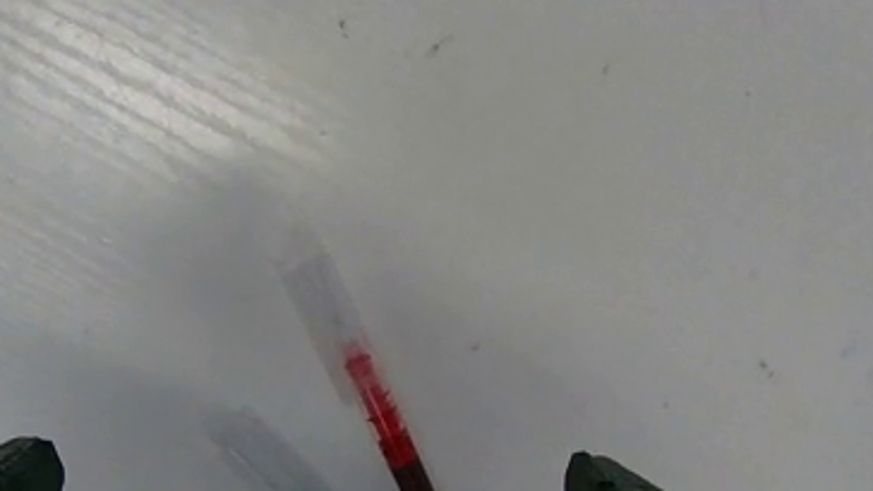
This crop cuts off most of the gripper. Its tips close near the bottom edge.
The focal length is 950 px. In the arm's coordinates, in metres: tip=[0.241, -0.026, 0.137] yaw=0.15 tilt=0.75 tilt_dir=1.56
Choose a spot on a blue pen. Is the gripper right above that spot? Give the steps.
Blue pen: pixel (260, 456)
Going straight down, the gripper lands at: (257, 359)
Gap right in the picture ~ 0.001 m
Gap up in the picture ~ -0.029 m
Picture right, in the arm's axes = (cos(yaw), sin(yaw)) = (cos(0.15), sin(0.15)) = (0.989, 0.149)
Picture up, in the arm's axes = (-sin(yaw), cos(yaw)) = (-0.149, 0.989)
Move = gap right * picture right + gap up * picture up = 0.001 * (0.989, 0.149) + (-0.029) * (-0.149, 0.989) = (0.005, -0.029) m
New position = tip + move = (0.241, -0.026) + (0.005, -0.029) = (0.246, -0.055) m
Length of the move = sqrt(0.005**2 + (-0.029)**2) = 0.029 m
Lined up (within 0.02 m)? 0.029 >= 0.02, so no
